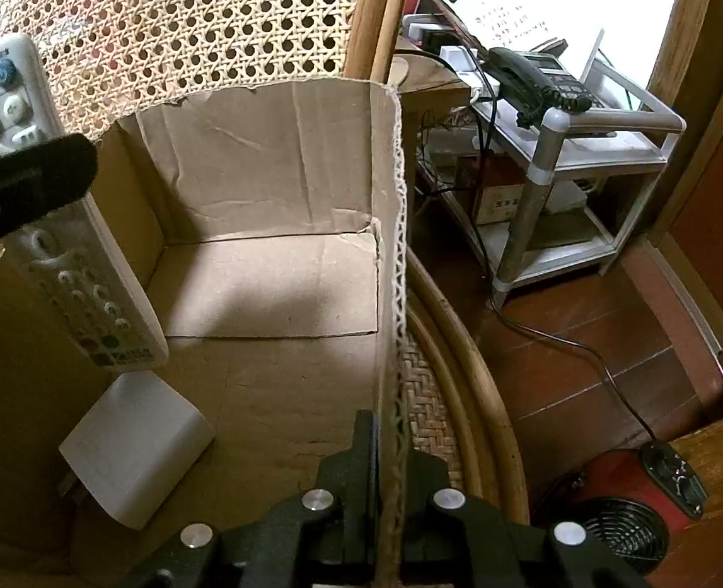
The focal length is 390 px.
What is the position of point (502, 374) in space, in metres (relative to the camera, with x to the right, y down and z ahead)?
(0.250, 0.141, 0.649)

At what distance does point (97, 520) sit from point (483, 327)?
26.71 inches

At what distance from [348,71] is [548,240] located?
0.64 m

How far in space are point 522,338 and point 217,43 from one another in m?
0.67

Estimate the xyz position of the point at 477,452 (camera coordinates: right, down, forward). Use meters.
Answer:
(0.054, 0.074, 0.166)

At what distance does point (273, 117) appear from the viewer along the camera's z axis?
7.18 inches

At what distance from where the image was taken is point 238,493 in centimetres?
14.9

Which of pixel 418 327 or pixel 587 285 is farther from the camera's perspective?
pixel 587 285

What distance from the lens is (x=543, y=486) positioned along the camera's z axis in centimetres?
52.7

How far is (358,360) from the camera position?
0.619 ft

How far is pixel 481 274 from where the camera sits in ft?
2.53

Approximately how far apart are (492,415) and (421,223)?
2.349 ft

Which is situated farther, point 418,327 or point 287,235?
point 287,235

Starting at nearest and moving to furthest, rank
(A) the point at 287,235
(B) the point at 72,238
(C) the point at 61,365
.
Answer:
(B) the point at 72,238
(C) the point at 61,365
(A) the point at 287,235

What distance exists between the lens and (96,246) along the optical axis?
0.10 m

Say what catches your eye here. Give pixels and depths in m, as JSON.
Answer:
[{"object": "rattan chair seat", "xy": [425, 409], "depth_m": 0.180}, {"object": "white rectangular block", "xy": [135, 450], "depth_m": 0.133}, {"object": "remote", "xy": [66, 233], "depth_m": 0.095}, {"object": "red fan heater", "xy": [626, 504], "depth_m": 0.344}]

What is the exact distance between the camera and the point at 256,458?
0.523 feet

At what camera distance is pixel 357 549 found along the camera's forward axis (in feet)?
0.21
